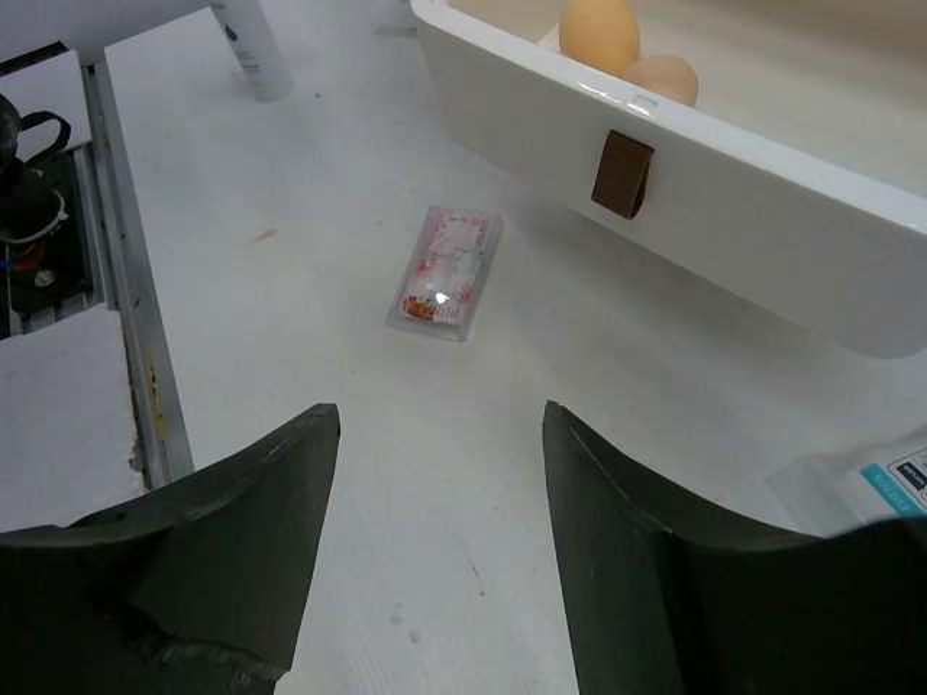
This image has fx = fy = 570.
[request] To fix the centring error on the brown tab handle, should the camera be rotated left or right?
[reply] Right.
[request] If you swept your gaze across the photo from one side edge to the other, which edge, left or right, should you start from to reach the brown tab handle as early as possible?
[reply] Right.
